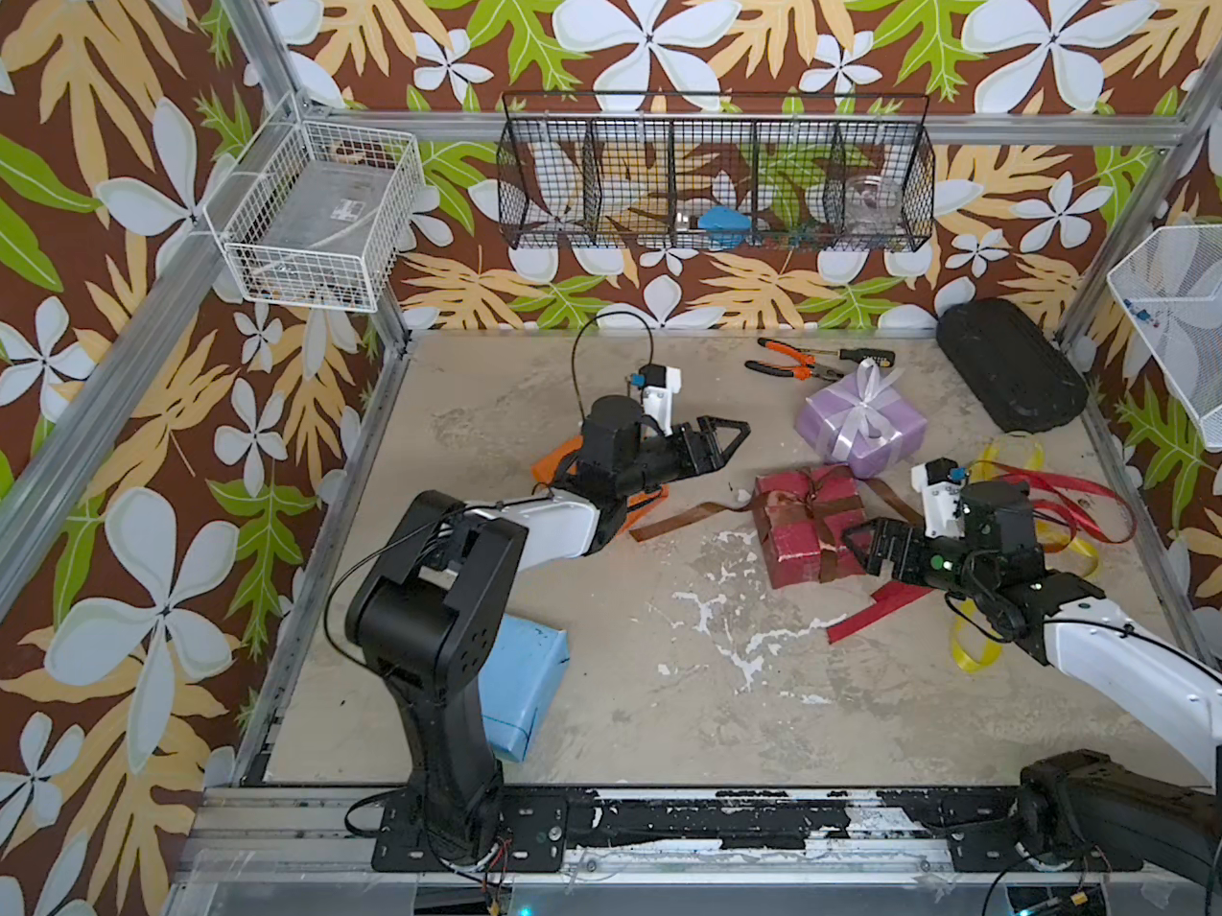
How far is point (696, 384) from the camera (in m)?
1.173
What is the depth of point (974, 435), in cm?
110.1
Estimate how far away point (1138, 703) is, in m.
0.530
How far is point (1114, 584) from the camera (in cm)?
94.5
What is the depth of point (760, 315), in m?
1.252
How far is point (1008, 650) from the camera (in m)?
0.886
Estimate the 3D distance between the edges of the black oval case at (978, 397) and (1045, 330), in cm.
17.5
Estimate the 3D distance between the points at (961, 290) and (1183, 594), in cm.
56.1
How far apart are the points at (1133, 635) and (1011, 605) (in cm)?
10.7
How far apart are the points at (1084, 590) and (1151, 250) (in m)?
0.670
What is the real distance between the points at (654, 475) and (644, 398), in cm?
9.6
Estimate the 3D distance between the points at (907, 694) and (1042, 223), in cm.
73.8
